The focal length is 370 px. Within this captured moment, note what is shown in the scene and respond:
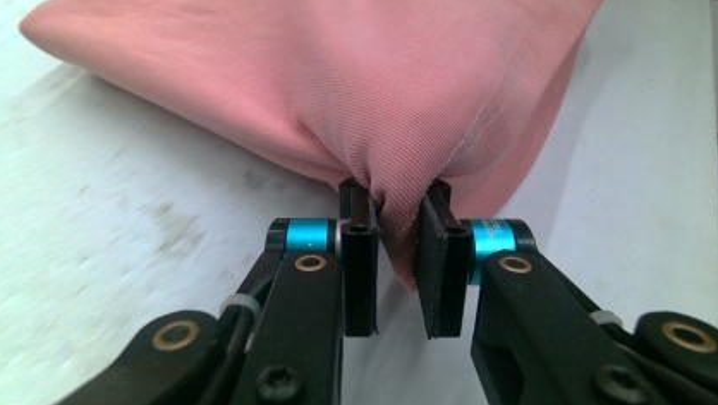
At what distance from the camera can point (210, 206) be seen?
0.131 metres

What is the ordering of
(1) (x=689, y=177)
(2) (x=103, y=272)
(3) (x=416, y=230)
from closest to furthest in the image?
1. (3) (x=416, y=230)
2. (2) (x=103, y=272)
3. (1) (x=689, y=177)

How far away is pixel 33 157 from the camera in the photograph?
0.137 metres

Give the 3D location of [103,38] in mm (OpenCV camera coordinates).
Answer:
(-86, -55, 125)

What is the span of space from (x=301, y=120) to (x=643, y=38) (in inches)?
7.58

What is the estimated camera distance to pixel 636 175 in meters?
0.147

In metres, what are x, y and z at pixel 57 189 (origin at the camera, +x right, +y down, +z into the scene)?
(-0.107, -0.005, 0.131)

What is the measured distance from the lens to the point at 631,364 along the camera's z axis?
48 mm

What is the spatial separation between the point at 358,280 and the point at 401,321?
0.137 ft

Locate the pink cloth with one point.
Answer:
(339, 91)

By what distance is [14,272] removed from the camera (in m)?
0.116

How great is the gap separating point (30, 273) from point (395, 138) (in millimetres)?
122

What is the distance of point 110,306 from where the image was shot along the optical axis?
113mm

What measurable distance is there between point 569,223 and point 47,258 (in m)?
0.178

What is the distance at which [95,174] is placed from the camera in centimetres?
13.5

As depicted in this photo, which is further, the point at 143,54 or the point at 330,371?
the point at 143,54

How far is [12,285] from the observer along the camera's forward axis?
0.114 m

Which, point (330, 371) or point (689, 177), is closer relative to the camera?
point (330, 371)
